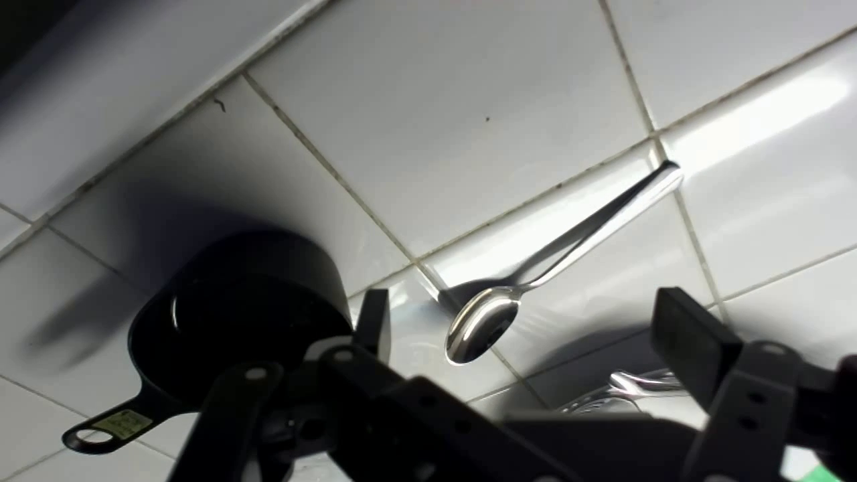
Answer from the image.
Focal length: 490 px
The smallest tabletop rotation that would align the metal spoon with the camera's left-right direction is 45 degrees.
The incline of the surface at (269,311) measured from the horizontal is 2 degrees.
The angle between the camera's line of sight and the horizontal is 50 degrees.
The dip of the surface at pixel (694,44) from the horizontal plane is 0 degrees.
